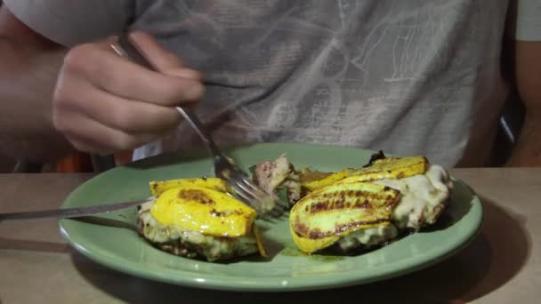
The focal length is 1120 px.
which bigger the green ceramic plate or the cooked food portion at [361, 201] - The green ceramic plate.
the grilled yellow squash at [366, 172] major axis length - 8cm.
depth of the fork - 83cm.
sensor-to-cooked food portion at [361, 201] distance - 67cm.
